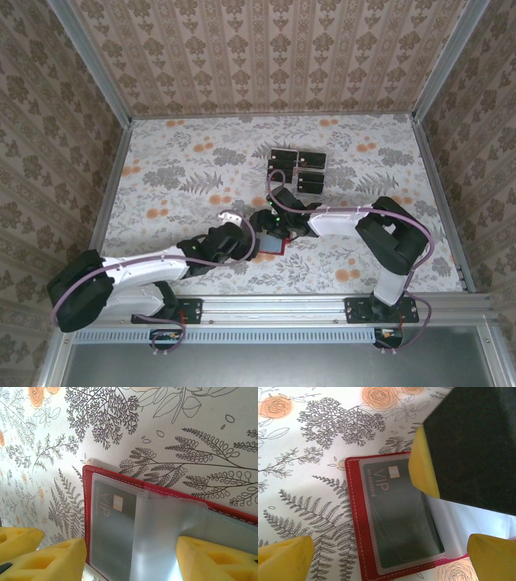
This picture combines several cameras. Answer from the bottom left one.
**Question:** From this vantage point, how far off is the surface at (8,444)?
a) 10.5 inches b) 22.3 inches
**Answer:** a)

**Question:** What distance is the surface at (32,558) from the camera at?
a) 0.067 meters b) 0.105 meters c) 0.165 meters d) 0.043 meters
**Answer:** a)

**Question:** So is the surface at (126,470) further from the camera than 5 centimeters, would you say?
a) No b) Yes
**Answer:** b)

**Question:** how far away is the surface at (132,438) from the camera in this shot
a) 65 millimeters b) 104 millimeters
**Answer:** b)

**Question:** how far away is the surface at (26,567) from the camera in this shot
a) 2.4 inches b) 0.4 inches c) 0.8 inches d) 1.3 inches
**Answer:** a)

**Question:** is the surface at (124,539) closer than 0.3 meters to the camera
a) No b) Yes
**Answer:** b)

